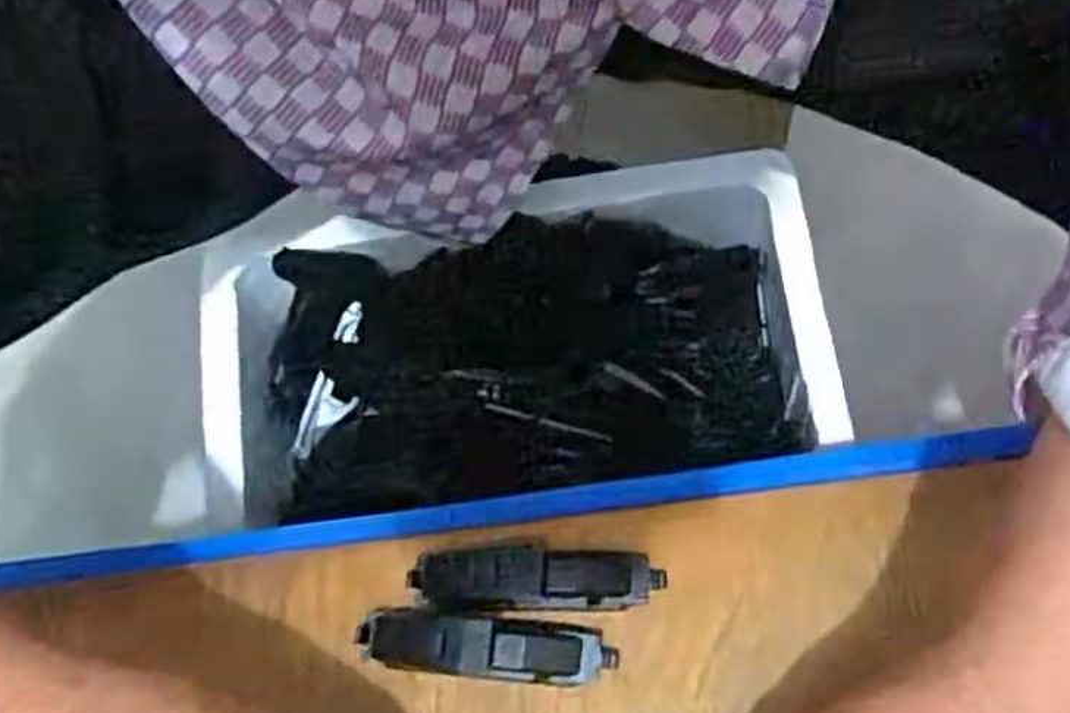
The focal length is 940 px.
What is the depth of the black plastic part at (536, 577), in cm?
31.7
